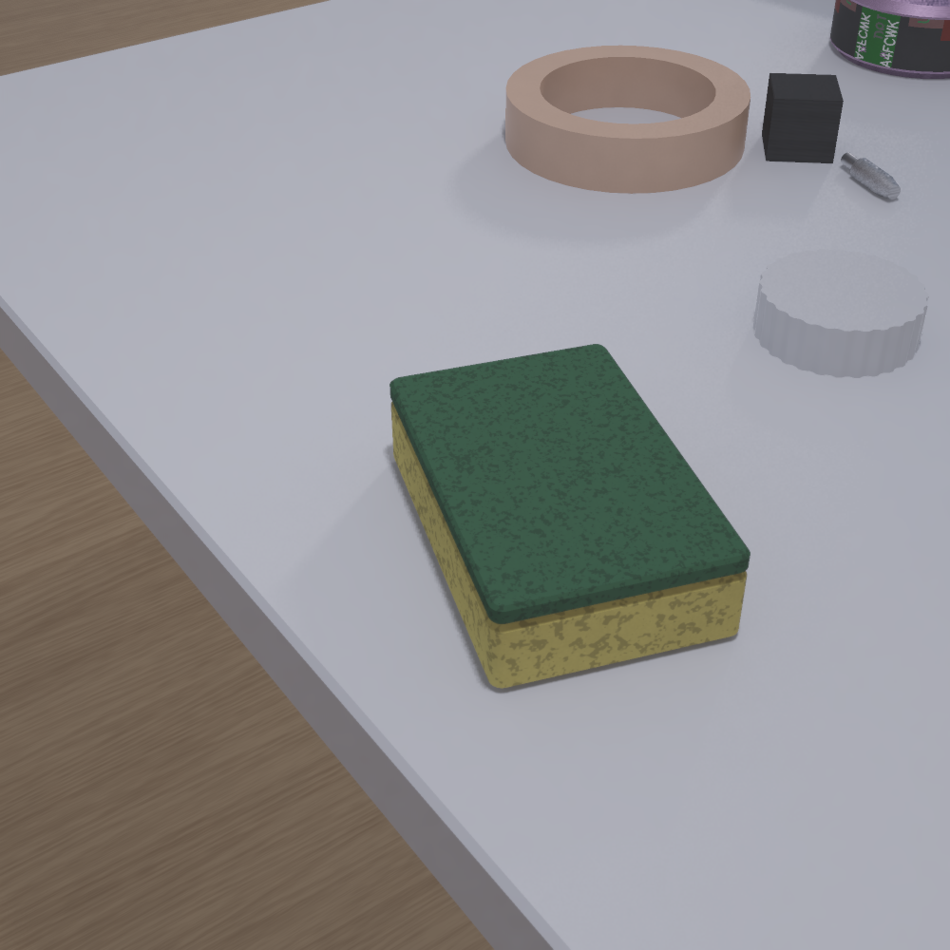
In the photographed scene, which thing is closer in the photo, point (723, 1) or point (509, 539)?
point (509, 539)

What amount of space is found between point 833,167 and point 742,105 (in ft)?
0.157

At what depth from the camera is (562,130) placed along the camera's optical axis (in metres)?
0.547

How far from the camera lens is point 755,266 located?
1.652ft

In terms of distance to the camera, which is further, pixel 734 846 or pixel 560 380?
pixel 560 380

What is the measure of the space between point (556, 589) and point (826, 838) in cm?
8.2

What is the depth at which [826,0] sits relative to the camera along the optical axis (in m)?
0.742

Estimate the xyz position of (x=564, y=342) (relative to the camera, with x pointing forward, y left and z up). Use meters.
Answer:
(0.462, -0.031, 0.046)

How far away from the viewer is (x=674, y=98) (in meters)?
0.612

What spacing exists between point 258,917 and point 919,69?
85.9 centimetres

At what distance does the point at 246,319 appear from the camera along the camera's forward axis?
476mm

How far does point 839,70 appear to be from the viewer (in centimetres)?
65.9

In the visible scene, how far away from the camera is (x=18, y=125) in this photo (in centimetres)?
61.3

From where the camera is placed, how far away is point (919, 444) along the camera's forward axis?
414mm

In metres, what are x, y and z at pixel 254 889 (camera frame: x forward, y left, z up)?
(1.166, 0.192, -0.361)

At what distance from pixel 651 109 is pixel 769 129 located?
2.87 inches

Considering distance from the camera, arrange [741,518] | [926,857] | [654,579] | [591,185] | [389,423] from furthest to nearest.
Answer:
[591,185] → [389,423] → [741,518] → [654,579] → [926,857]
